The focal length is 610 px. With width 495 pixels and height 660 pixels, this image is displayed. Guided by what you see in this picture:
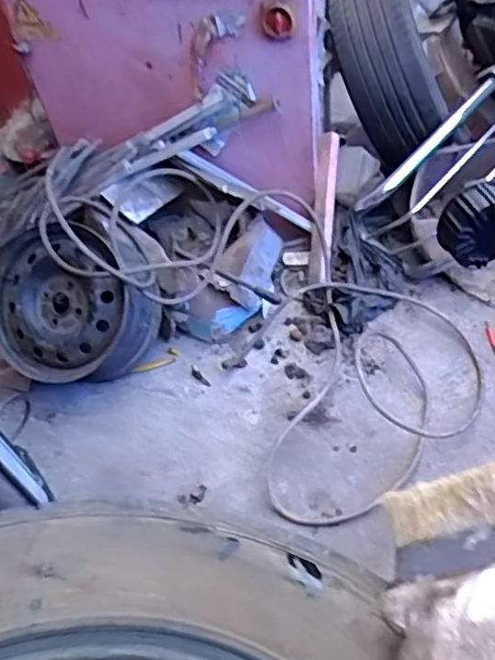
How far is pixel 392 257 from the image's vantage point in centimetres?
184.5

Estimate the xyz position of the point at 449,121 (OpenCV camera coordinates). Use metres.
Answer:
(0.586, -0.595, 1.758)

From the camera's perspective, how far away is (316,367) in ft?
5.529

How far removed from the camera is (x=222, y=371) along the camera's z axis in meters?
1.701

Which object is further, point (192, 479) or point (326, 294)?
point (326, 294)

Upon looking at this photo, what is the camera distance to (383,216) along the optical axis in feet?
6.115

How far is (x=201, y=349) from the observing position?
1763 mm

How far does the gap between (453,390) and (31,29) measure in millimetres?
1343

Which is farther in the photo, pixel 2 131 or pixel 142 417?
pixel 2 131

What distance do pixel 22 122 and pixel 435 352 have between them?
1490 mm

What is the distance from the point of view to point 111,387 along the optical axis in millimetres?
1701

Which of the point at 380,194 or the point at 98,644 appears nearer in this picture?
the point at 98,644

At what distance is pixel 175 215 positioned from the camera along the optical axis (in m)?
1.887

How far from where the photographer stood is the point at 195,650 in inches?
14.49

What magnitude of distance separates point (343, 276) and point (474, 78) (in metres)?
0.768

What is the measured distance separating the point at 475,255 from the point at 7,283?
1.325 meters

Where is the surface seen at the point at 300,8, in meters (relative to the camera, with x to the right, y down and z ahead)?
(0.128, -0.713, 1.436)

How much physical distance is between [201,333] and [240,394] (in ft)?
0.732

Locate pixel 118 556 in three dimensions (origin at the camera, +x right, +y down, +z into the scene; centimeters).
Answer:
(-8.2, 14.9, 39.9)

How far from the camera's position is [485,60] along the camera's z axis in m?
1.961

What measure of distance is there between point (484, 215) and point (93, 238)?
47.59 inches

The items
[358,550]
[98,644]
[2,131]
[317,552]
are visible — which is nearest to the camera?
[98,644]

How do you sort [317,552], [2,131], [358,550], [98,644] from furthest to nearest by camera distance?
[2,131], [358,550], [317,552], [98,644]
